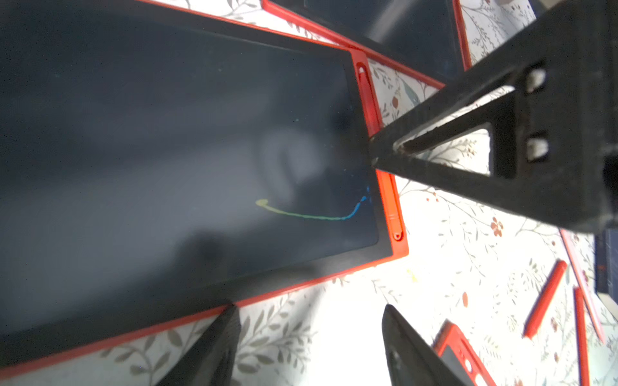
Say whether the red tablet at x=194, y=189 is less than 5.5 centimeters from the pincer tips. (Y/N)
N
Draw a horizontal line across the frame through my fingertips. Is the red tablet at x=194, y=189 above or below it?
above
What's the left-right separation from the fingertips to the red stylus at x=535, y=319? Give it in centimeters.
19.7 right
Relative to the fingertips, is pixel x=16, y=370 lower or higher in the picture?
lower
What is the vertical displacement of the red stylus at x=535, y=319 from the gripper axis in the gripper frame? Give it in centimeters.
8.9 down
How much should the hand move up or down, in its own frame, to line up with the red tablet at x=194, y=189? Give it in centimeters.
4.3 up
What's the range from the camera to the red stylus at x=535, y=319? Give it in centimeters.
18.8
